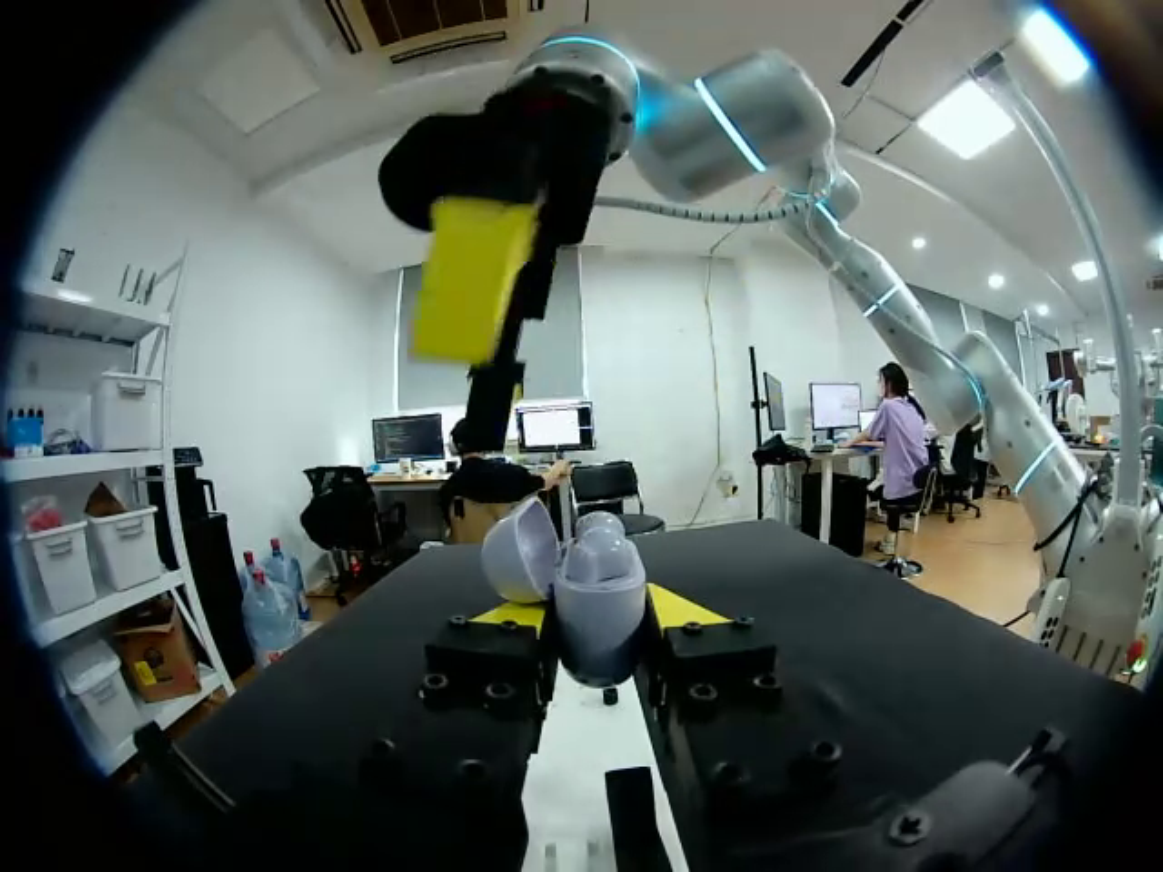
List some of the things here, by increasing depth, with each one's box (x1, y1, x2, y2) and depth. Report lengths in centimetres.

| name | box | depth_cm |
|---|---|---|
| black office chair | [878, 463, 938, 580] | 148.7 |
| black office chair | [300, 467, 420, 605] | 167.6 |
| black office chair | [571, 461, 665, 536] | 168.3 |
| white desk | [809, 447, 883, 543] | 214.3 |
| white desk | [369, 467, 574, 538] | 220.3 |
| computer monitor | [763, 372, 787, 432] | 222.4 |
| computer monitor | [809, 383, 861, 431] | 247.8 |
| computer monitor | [373, 414, 445, 463] | 253.9 |
| computer monitor | [516, 403, 594, 452] | 274.4 |

